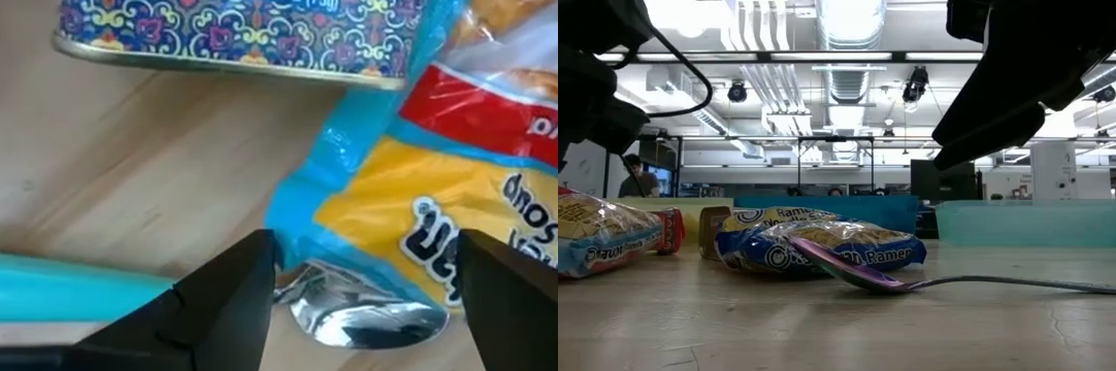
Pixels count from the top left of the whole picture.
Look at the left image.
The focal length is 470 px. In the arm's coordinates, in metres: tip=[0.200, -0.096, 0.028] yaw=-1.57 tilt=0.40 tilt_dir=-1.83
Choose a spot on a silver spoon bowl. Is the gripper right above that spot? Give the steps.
Silver spoon bowl: pixel (357, 320)
Spot straight below the gripper: (369, 247)
Gap right in the image ≈ 0.008 m (measured in the arm's xy plane; from this camera angle, the point appears left of the landing spot)
Gap up in the image ≈ -0.043 m
Image right, in the arm's axes = (cos(yaw), sin(yaw)) = (cos(-1.57), sin(-1.57)) = (0.001, -1.000)
Image up, in the arm's axes = (-sin(yaw), cos(yaw)) = (1.000, 0.001)
Move = gap right · image right + gap up · image up = 0.008 · (0.001, -1.000) + (-0.043) · (1.000, 0.001) = (-0.043, -0.008) m
Target = tip + move = (0.200, -0.096) + (-0.043, -0.008) = (0.157, -0.104) m
Length of the move = √((-0.043)² + (-0.008)²) = 0.044 m
Lined up (within 0.02 m)? 0.044 ≥ 0.02, so no
